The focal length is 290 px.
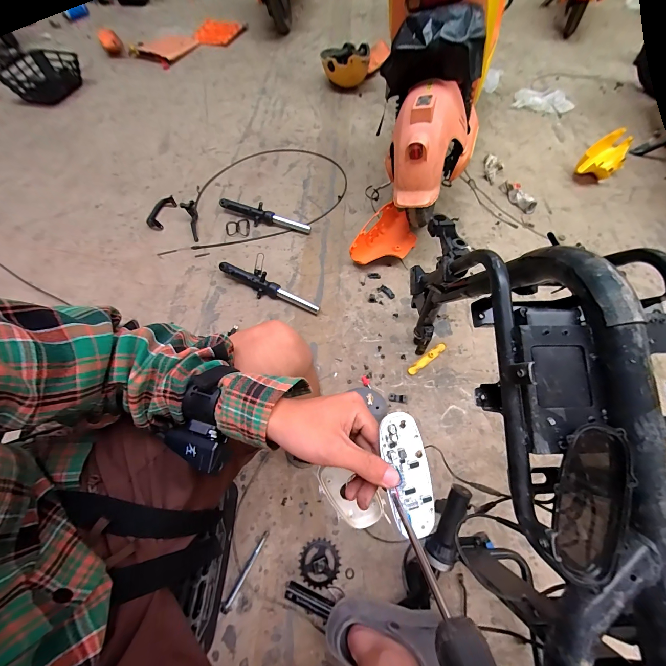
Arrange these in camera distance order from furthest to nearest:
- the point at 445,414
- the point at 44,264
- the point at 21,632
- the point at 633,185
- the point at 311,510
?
the point at 633,185 → the point at 44,264 → the point at 445,414 → the point at 311,510 → the point at 21,632

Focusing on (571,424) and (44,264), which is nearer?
(571,424)

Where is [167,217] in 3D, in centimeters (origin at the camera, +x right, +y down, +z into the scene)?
(-56.9, -39.7, 100.2)

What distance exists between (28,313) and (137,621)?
33.7 centimetres

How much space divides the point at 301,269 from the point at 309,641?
36.15 inches

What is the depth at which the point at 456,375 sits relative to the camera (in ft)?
2.77

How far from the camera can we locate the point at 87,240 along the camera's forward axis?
3.146ft

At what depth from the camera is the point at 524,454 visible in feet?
0.91

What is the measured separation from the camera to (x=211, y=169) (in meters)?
1.11

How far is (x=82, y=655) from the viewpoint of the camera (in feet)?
0.80

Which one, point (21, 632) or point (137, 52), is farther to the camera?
point (137, 52)

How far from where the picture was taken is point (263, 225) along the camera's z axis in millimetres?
1029

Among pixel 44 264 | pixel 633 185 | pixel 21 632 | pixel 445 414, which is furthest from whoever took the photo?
pixel 633 185

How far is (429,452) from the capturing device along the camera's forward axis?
73.7 centimetres

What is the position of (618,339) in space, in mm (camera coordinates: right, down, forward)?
(265, 6, 272)

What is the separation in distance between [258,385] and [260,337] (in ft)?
0.34

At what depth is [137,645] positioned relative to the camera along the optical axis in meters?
0.30

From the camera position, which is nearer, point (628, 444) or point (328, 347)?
point (628, 444)

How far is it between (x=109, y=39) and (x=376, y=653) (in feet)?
8.01

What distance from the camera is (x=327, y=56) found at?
1.32 metres

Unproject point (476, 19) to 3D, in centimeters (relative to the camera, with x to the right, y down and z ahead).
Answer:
(34.5, -75.0, 70.0)

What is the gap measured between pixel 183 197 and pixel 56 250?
430mm

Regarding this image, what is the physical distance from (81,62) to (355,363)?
1.72 m
